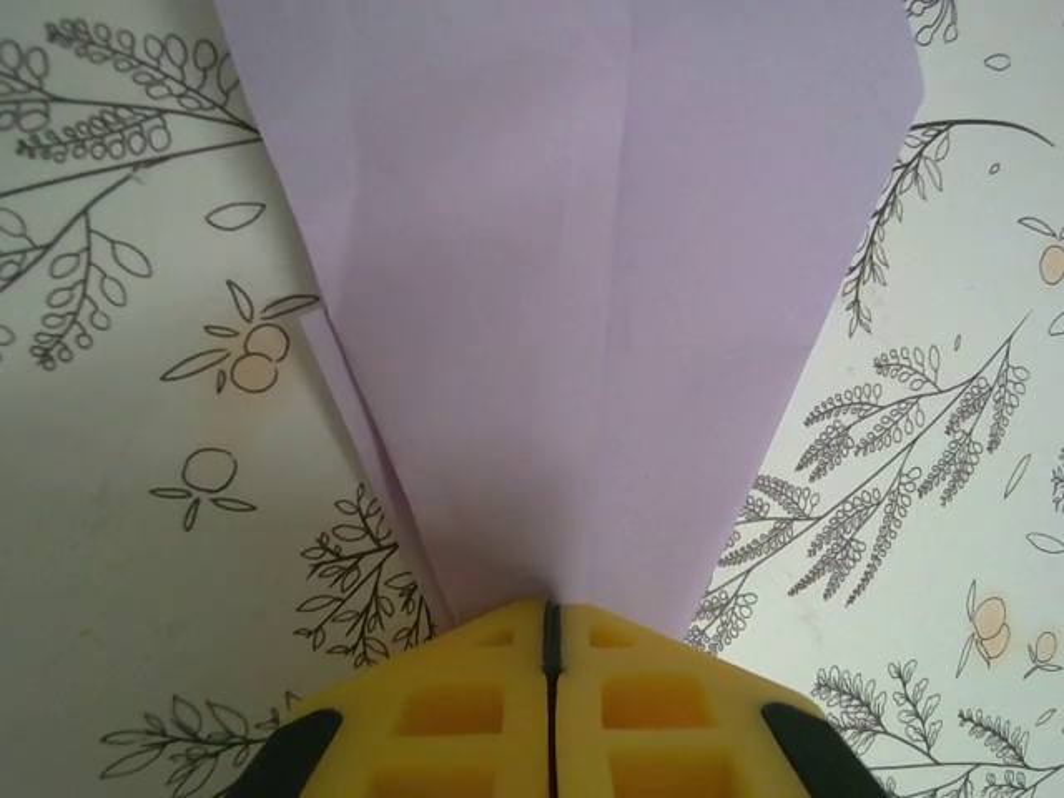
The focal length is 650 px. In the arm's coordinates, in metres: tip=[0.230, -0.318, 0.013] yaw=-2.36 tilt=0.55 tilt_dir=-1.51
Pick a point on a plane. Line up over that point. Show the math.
Plane: at (582, 333)
Spot straight below the gripper: (545, 632)
Error right in the picture ≈ 0.007 m
Error up in the picture ≈ 0.044 m
Picture right, in the arm's axes = (cos(yaw), sin(yaw)) = (cos(-2.36), sin(-2.36)) = (-0.710, -0.704)
Picture up, in the arm's axes = (-sin(yaw), cos(yaw)) = (0.704, -0.710)
Move = error right * picture right + error up * picture up = 0.007 * (-0.710, -0.704) + 0.044 * (0.704, -0.710) = (0.026, -0.036) m
Goal = tip + move = (0.230, -0.318) + (0.026, -0.036) = (0.256, -0.354) m
Distance to move = sqrt(0.026^2 + (-0.036)^2) = 0.044 m
Already lined up (within 0.02 m)? 0.044 >= 0.02, so no
